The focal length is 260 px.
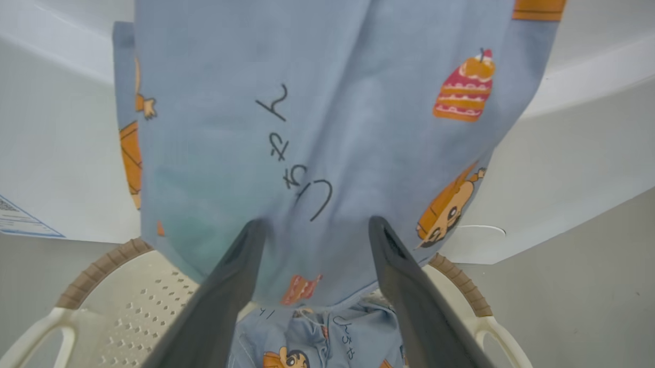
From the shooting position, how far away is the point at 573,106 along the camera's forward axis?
0.130 meters

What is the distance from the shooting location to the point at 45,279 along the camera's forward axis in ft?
0.825

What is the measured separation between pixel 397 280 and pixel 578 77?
0.139 m

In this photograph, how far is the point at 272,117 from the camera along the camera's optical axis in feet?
0.270

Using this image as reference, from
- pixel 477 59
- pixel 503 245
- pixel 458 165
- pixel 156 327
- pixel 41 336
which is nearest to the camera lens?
pixel 477 59

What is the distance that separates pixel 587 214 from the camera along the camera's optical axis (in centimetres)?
23.8

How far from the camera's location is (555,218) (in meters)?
0.241

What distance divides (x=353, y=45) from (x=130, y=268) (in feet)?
0.633

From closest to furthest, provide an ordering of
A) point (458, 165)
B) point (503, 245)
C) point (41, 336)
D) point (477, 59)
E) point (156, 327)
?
point (477, 59) → point (458, 165) → point (41, 336) → point (156, 327) → point (503, 245)

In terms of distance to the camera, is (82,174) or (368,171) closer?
(368,171)

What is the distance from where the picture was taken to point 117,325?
0.174 meters

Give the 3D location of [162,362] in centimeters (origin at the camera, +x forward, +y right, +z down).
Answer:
(5.3, -3.4, 3.7)

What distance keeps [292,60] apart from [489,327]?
0.713 ft

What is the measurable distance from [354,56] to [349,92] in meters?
0.010

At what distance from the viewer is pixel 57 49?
10.0 centimetres

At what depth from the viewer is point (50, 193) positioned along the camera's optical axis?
0.173 metres

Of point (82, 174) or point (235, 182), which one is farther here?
point (82, 174)

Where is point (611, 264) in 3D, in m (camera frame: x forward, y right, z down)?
(0.424, 0.476, 0.135)

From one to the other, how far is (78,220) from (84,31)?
0.183 m

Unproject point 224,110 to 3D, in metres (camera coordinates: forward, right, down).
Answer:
(0.081, -0.032, -0.023)

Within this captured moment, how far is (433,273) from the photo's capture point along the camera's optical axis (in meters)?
0.211

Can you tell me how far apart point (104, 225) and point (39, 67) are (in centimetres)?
16.6

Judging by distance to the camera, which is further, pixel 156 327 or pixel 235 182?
pixel 156 327
